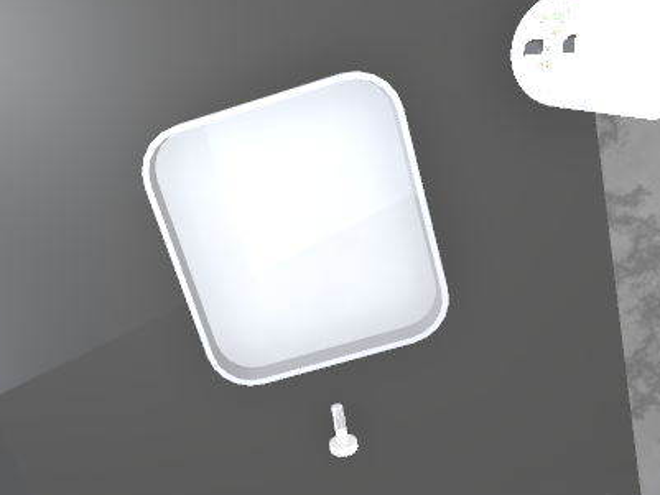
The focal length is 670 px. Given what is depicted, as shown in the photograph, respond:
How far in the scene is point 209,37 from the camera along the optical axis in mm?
395

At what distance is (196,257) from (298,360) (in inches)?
3.75

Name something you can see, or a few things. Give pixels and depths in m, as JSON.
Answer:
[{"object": "bolt", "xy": [341, 438], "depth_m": 0.451}, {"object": "tray", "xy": [298, 229], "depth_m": 0.424}, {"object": "bottle", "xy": [641, 41], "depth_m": 0.284}]

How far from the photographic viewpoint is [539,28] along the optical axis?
367mm

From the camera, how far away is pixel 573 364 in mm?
461

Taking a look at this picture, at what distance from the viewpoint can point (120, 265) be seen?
1.398ft

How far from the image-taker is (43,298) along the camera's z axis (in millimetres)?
429

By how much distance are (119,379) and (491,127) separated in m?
0.292

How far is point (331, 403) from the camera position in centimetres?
45.9

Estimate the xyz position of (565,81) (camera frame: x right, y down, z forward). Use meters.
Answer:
(0.114, -0.081, 0.339)

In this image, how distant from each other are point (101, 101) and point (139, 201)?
64 mm

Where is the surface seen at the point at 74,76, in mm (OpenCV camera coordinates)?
(-152, -102, 396)

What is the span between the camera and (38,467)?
46.0cm

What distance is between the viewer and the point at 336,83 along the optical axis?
0.403 metres
